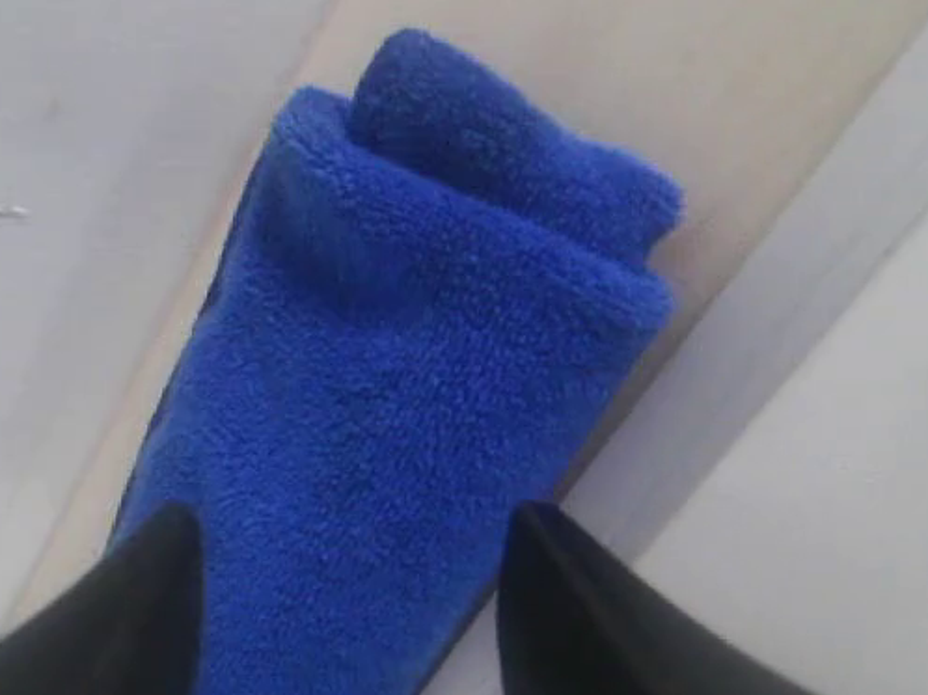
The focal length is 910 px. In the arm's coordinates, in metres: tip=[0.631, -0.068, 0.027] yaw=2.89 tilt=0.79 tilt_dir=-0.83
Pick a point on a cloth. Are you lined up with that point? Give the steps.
Cloth: at (416, 336)
Going straight down, the gripper lands at: (561, 560)
Gap right in the picture: about -0.007 m
Gap up in the picture: about 0.038 m
Picture right, in the arm's axes = (cos(yaw), sin(yaw)) = (cos(2.89), sin(2.89)) = (-0.969, 0.249)
Picture up, in the arm's axes = (-sin(yaw), cos(yaw)) = (-0.249, -0.969)
Move = gap right * picture right + gap up * picture up = -0.007 * (-0.969, 0.249) + 0.038 * (-0.249, -0.969) = (-0.003, -0.039) m
New position = tip + move = (0.631, -0.068) + (-0.003, -0.039) = (0.628, -0.107) m
Distance to move = sqrt((-0.003)^2 + (-0.039)^2) = 0.039 m
Lined up (within 0.02 m)? 0.039 >= 0.02, so no
